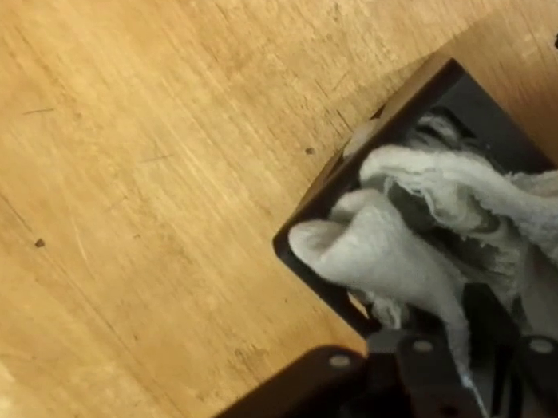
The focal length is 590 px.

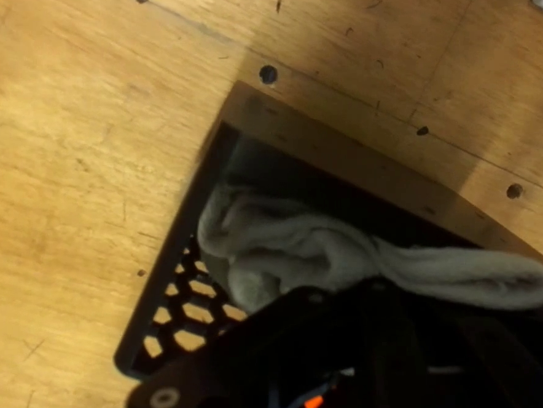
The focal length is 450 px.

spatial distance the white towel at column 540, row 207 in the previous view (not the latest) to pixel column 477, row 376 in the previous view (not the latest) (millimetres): 46
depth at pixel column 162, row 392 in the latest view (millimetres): 88
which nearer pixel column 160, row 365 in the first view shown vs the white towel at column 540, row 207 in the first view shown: white towel at column 540, row 207 in the first view shown
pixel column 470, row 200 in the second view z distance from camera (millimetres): 261
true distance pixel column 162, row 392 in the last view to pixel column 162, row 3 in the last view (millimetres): 191
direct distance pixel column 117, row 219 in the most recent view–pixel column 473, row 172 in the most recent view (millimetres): 204
